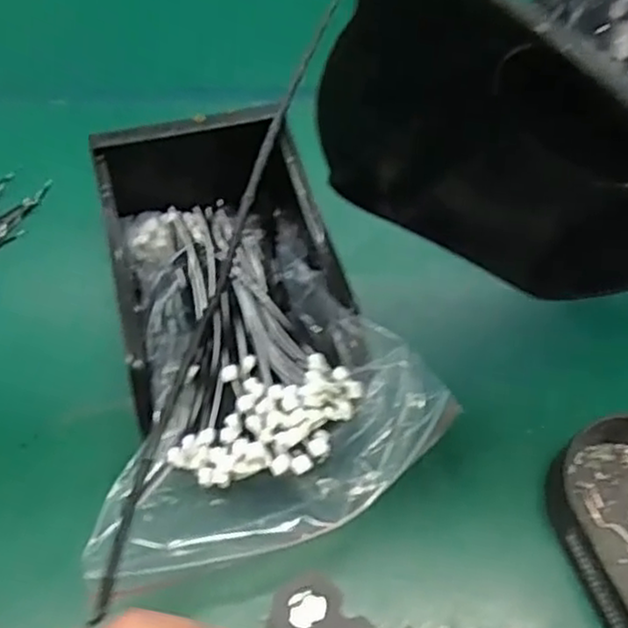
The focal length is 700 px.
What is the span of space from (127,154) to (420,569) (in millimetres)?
288

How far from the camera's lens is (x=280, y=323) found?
36.3 centimetres

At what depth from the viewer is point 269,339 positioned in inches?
13.88

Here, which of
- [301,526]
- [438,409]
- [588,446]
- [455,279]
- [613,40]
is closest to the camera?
[613,40]

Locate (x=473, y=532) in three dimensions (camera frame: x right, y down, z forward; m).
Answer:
(0.079, 0.108, 0.346)

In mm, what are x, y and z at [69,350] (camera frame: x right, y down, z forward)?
(-141, 21, 423)

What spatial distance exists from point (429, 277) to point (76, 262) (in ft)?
0.704

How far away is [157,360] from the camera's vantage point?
322mm

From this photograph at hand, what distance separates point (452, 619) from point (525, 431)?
4.00 inches

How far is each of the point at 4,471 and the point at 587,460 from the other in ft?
1.006

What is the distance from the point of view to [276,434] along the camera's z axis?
0.981 ft

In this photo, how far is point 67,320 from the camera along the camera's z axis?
0.428m

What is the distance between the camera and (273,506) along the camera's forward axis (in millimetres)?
314

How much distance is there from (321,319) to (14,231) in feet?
0.707

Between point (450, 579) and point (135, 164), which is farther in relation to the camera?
point (135, 164)

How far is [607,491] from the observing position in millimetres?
343

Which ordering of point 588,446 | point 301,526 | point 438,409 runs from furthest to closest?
1. point 588,446
2. point 438,409
3. point 301,526

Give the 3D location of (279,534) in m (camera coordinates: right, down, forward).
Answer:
(-0.013, 0.087, 0.286)

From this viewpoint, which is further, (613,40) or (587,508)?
(587,508)

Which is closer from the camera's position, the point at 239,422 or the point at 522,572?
the point at 239,422

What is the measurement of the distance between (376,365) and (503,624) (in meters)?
0.131

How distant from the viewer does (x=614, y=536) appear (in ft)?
1.089

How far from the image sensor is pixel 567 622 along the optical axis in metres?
0.319
